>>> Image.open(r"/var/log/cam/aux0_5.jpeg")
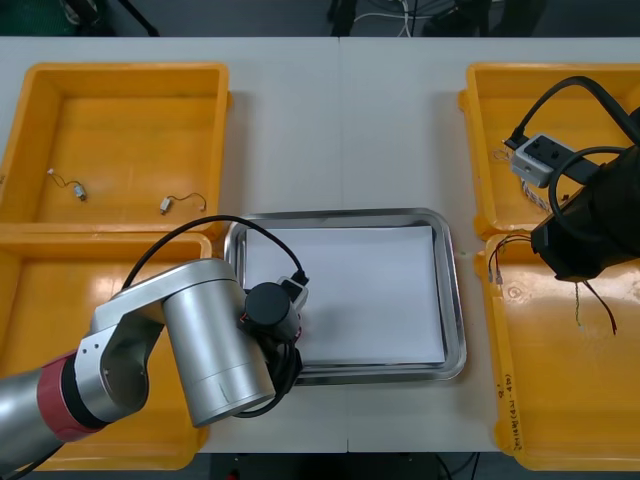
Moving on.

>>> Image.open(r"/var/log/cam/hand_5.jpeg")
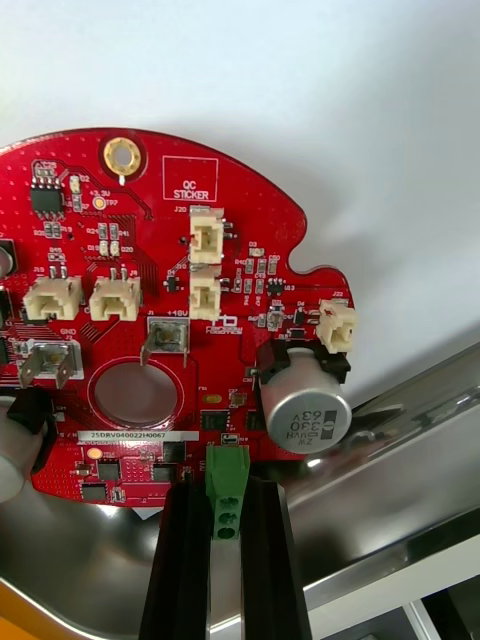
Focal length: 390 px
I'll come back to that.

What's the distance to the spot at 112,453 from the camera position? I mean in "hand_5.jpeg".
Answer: 4.1 inches
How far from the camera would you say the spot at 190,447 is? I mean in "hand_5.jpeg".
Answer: 4.2 inches
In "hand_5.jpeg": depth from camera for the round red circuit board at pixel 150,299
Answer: 3.4 inches
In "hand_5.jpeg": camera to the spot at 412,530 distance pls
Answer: 3.9 inches
